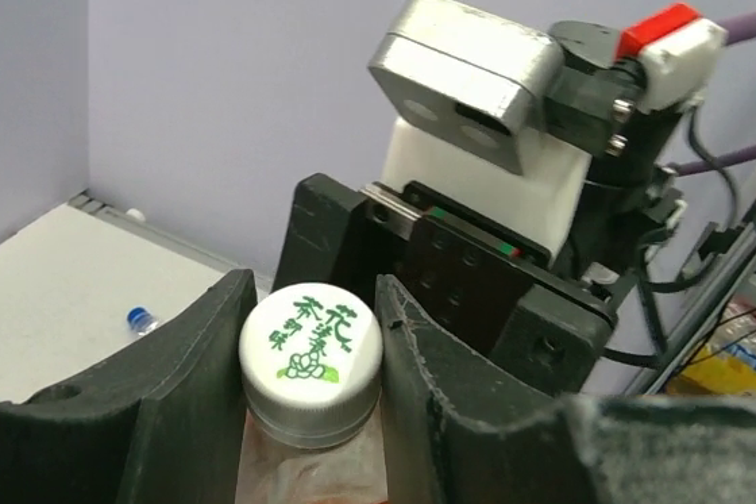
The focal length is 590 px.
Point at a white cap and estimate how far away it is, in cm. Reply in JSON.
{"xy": [308, 338], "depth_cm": 10.3}
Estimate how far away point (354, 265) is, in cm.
19.0
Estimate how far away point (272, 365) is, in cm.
8.7
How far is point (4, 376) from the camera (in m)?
0.737
